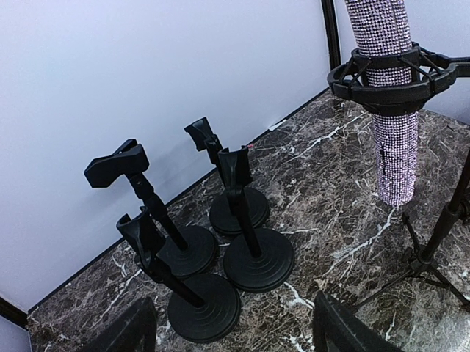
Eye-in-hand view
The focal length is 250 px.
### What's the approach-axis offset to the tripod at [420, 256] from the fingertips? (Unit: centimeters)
12.6 cm

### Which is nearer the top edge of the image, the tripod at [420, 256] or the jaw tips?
the tripod at [420, 256]

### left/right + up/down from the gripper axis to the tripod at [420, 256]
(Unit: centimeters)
right by 24.4 cm, then down by 10.8 cm

